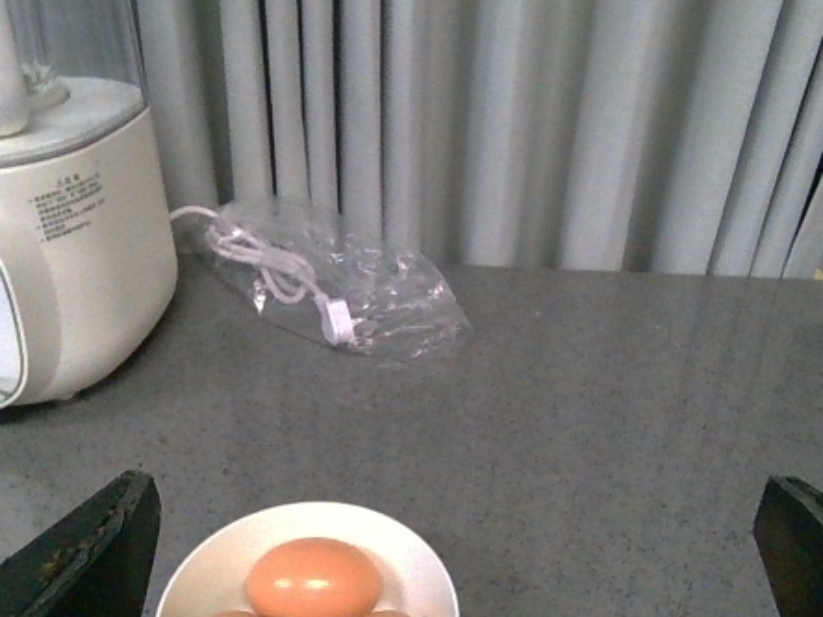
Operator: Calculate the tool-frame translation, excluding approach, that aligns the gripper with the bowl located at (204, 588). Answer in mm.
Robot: The gripper should go 83 millimetres to the left and 177 millimetres down.
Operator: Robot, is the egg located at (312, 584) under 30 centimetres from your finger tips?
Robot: Yes.
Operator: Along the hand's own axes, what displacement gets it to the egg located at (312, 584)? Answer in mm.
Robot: In the end effector's own frame, reaching the egg located at (312, 584) takes a move of 39 millimetres to the left, 174 millimetres down and 135 millimetres forward.
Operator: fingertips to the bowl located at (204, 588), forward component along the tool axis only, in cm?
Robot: Approx. 13.5 centimetres.
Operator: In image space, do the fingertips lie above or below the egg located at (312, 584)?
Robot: In the picture, the fingertips are above the egg located at (312, 584).
